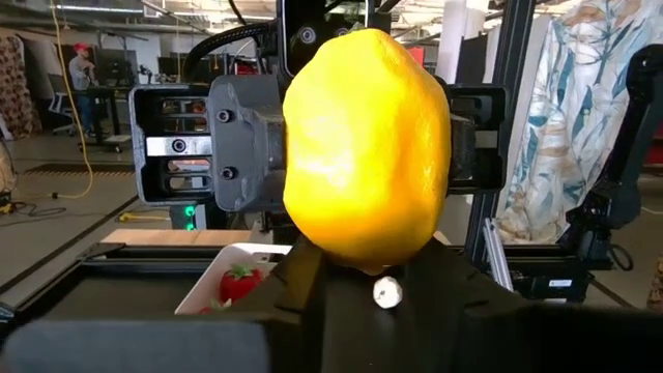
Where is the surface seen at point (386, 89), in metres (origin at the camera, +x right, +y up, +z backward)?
(0.013, 0.024, -0.081)

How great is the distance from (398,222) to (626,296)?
2681mm

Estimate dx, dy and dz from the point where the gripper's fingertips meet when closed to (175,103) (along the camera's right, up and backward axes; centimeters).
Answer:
(-8.3, 5.9, -4.4)

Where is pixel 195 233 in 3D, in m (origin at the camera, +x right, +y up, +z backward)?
(-0.305, -0.098, -0.738)

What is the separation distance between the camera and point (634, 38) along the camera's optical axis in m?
2.036

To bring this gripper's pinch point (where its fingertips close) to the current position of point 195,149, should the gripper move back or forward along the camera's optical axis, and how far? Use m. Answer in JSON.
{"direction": "forward", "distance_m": 0.043}

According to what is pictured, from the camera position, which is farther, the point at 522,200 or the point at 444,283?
the point at 522,200

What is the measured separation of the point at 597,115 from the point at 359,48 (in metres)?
2.835

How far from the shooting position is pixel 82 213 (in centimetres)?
303.8

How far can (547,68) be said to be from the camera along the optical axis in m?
2.609

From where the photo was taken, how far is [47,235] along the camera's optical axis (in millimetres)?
2602

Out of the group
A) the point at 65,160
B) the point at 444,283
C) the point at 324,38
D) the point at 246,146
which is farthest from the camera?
the point at 65,160

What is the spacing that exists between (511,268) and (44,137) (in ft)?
22.143

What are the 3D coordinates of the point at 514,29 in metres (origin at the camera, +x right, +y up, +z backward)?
(0.279, 0.246, -0.513)

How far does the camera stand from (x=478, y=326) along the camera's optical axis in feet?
0.183

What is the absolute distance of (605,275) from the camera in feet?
7.335

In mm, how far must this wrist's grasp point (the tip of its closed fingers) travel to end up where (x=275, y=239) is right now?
515

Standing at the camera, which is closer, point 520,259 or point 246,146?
point 246,146

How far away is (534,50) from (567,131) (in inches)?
29.68

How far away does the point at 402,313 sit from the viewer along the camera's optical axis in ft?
1.674

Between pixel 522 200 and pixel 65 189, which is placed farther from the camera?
pixel 65 189

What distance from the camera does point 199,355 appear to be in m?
0.035

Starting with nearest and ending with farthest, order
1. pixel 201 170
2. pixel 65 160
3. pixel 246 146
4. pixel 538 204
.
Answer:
1. pixel 246 146
2. pixel 201 170
3. pixel 538 204
4. pixel 65 160

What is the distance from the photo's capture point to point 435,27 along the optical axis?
12.910ft

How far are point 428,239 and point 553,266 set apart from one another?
2.273ft

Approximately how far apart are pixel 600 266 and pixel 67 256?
294.7cm

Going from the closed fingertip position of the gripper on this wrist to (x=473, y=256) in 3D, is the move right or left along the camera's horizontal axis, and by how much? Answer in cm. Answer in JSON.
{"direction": "right", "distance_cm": 25.5}
